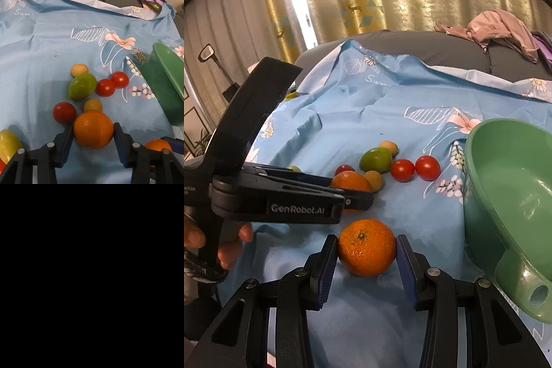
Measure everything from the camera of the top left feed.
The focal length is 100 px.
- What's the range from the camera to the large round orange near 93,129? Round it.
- Around 10cm
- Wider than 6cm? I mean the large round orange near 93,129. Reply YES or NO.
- NO
